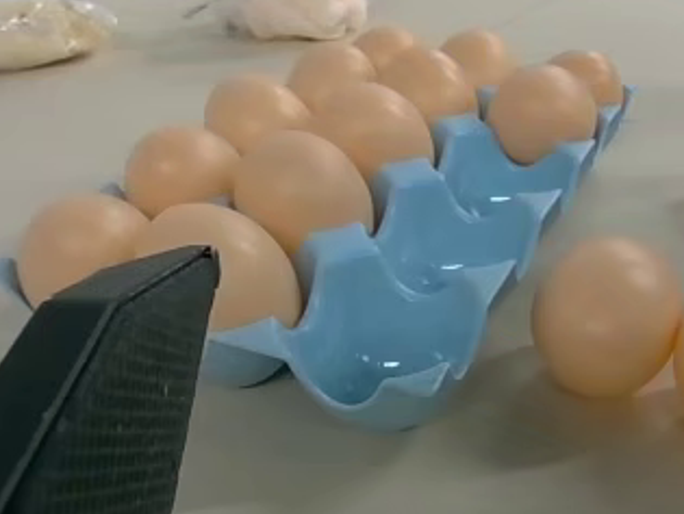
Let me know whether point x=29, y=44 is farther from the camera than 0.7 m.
No
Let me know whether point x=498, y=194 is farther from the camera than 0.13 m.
Yes
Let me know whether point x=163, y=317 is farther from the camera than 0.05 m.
Yes
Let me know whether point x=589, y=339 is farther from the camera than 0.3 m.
No
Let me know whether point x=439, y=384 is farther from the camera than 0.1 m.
Yes
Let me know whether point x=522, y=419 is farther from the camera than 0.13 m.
Yes
